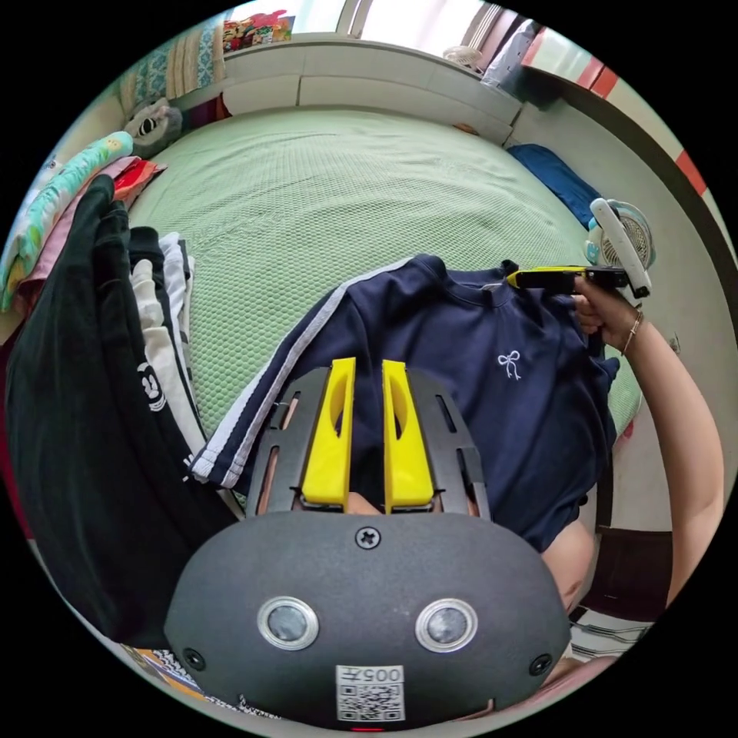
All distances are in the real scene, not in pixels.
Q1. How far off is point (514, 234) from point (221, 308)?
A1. roughly 0.608 metres

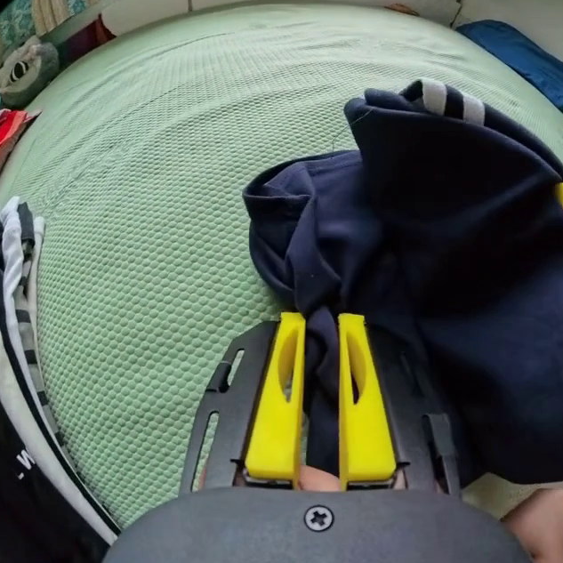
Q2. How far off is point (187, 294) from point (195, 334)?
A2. roughly 0.035 metres

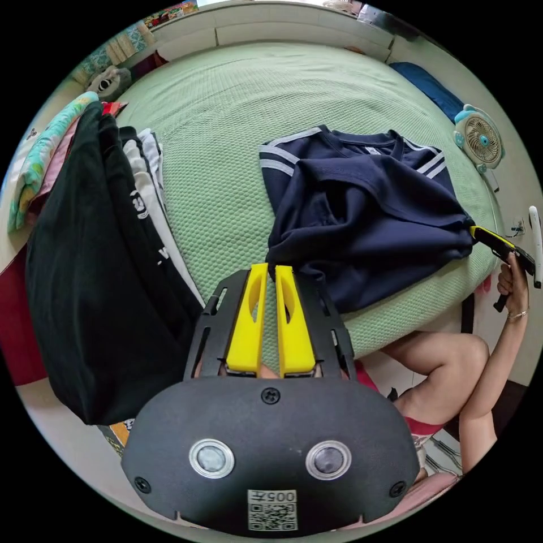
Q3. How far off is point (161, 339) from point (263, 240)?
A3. roughly 0.186 metres

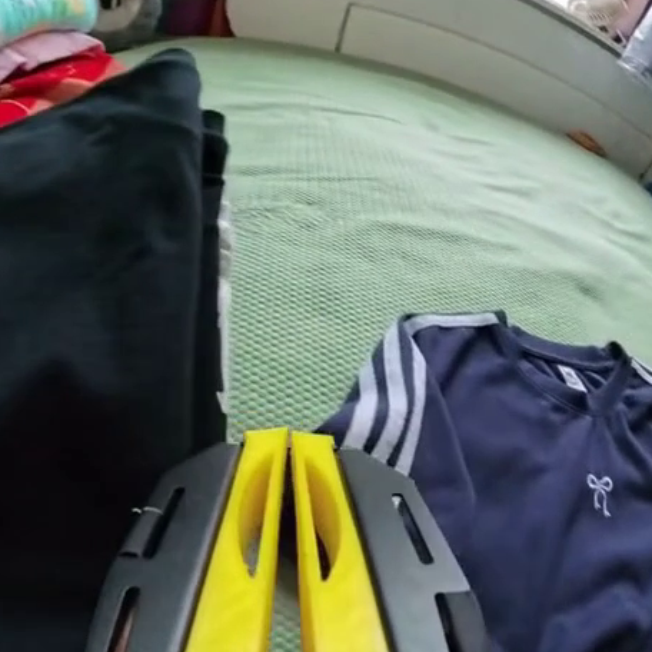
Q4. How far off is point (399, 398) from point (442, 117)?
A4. roughly 1.056 metres

